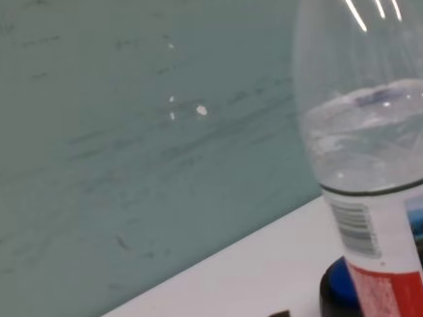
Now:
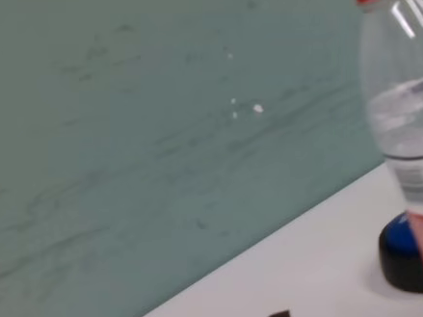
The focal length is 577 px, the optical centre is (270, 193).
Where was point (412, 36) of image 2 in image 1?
[364, 25]
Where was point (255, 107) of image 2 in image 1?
[198, 108]
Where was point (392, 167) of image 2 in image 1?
[329, 202]
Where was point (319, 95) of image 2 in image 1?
[276, 103]
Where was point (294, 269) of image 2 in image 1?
[223, 306]
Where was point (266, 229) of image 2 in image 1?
[202, 253]
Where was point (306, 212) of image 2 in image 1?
[251, 236]
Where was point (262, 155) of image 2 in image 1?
[203, 166]
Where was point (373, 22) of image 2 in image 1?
[313, 2]
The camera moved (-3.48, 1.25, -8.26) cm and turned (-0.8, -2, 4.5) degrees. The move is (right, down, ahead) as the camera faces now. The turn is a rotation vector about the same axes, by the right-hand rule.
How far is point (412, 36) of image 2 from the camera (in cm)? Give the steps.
In image 1: (364, 25)
Lens distortion: small
Corrected for the turn = (364, 25) rotated by (0.8, 2, -4.5) degrees = (371, 7)
Disparity in x = 371 - 412 = -41 px
Pixels from centre = 371 - 270 = 101 px
Depth = (focal length * move right - pixels from centre * move ahead) / disparity = (577 * (-3.48) - 101 * (-8.26)) / (-41) = (-2007.96 - (-834.26)) / (-41) = -1173.7 / (-41) = 28.6 cm
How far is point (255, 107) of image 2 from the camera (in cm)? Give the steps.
In image 1: (198, 108)
Lens distortion: small
Corrected for the turn = (198, 108) rotated by (0.8, 2, -4.5) degrees = (211, 105)
Disparity in x = 211 - 255 = -44 px
Pixels from centre = 211 - 270 = -59 px
Depth = (focal length * move right - pixels from centre * move ahead) / disparity = (577 * (-3.48) - (-59) * (-8.26)) / (-44) = (-2007.96 - 487.34) / (-44) = -2495.3 / (-44) = 56.7 cm
